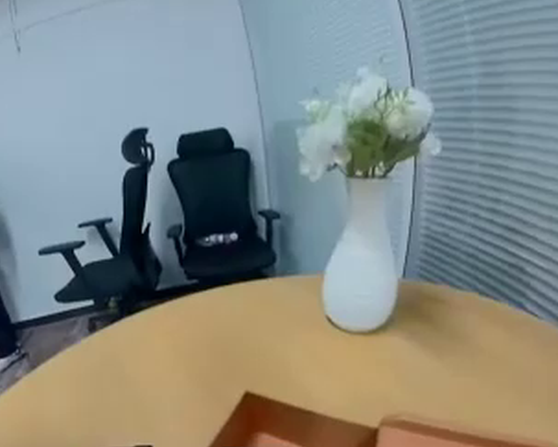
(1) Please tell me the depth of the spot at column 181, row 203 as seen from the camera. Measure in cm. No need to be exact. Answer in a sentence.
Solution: In camera coordinates, the spot at column 181, row 203 has a depth of 177 cm.
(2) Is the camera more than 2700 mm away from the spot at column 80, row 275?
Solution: no
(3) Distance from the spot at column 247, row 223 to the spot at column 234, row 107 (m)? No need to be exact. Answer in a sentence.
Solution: The direct distance between the spot at column 234, row 107 and the spot at column 247, row 223 works out to 0.77 m.
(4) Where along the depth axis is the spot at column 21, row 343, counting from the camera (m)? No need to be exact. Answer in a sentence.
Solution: The depth of the spot at column 21, row 343 is 1.34 m.
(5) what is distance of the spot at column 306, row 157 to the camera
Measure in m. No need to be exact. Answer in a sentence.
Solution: The spot at column 306, row 157 lies at roughly 0.34 m from the camera.
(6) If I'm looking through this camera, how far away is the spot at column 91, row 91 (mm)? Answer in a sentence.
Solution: The depth of the spot at column 91, row 91 is 1528 mm.
